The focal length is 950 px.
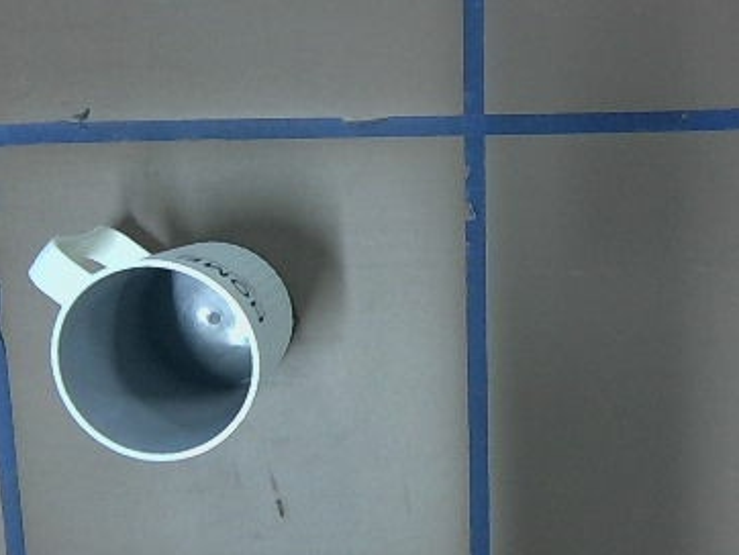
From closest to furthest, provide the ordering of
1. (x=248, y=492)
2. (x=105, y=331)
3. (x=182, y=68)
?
(x=105, y=331)
(x=182, y=68)
(x=248, y=492)

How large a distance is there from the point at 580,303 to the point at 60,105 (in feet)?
0.889

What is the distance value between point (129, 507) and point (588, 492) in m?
0.237

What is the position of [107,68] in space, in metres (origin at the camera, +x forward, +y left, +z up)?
(0.468, 0.125, 0.100)

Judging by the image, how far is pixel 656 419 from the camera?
469 millimetres

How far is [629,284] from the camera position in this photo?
460 mm

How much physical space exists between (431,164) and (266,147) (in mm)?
81

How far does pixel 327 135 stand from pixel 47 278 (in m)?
0.145

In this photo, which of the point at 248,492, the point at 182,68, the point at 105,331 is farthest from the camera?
the point at 248,492

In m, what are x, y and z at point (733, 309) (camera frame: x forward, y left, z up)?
(0.457, -0.181, -0.016)

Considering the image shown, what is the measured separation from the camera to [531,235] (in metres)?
0.461

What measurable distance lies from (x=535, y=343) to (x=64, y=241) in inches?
8.82

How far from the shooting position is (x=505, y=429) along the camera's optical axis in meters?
0.478

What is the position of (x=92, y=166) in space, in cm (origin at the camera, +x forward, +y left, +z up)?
(47.6, 13.4, 5.4)

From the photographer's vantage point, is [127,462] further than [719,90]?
Yes

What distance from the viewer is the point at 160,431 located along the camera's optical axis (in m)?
0.418

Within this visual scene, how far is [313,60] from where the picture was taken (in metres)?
0.458

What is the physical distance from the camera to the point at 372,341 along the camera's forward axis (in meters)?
0.477

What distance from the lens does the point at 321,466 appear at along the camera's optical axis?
0.490 m

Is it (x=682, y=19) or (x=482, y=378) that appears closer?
(x=682, y=19)

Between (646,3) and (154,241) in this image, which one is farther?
(154,241)

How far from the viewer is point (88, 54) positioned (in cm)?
46.8

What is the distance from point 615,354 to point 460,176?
0.118m
